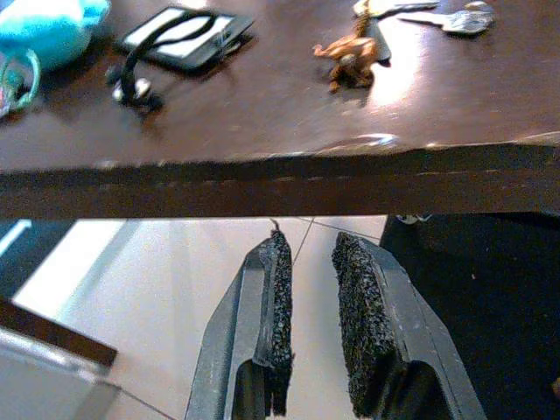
Input: Can you tell me whether point <157, 118> or the brown charm seen at <353, 58> is closer to the camera?
Output: The brown charm seen at <353, 58> is closer to the camera.
Input: I need the actual distance from point <297, 97> to the brown charm seen at <353, 58>, not the on-screen one. I need it in m.
Output: I get 0.034 metres.
Input: Checking: how far is point <92, 101> from my camera right now? I need it in m.
Output: About 0.233 metres.
Input: Find the real distance, not the image one, between point <325, 110> and point <157, 118>. I need it in m.
Output: I get 0.099 metres.
